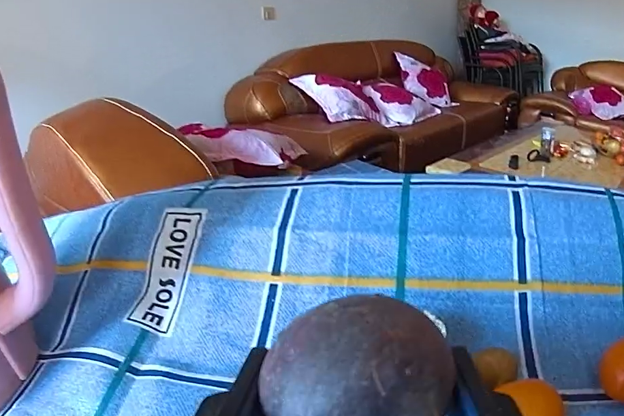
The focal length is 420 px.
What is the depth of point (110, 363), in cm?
21.2
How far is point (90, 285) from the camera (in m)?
0.265
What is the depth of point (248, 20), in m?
2.208
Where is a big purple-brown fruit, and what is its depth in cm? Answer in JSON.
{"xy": [360, 377], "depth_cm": 8.6}
